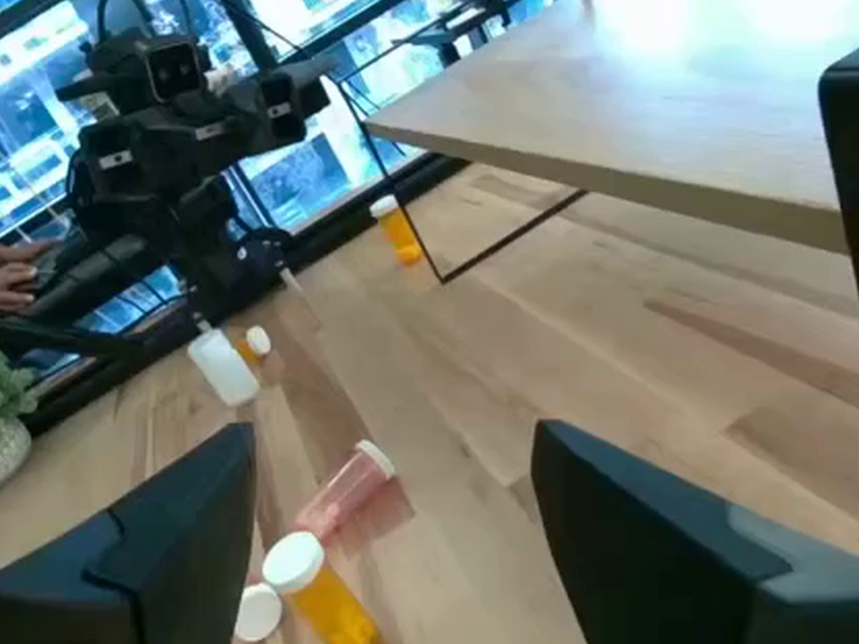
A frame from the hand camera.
Query: What distance is the white cap at pixel <294, 560> from the robot's fingertips?
A) 0.184 m B) 0.098 m
Result: A
Query: What distance is the pink bottle at pixel <366, 469> from the robot's fingertips?
A) 0.281 m B) 1.231 m C) 0.134 m D) 0.588 m
Result: A
Query: What distance is the white bottle at pixel <211, 351> from the robot's fingertips?
A) 0.902 m B) 0.446 m C) 1.283 m D) 0.634 m
Result: B
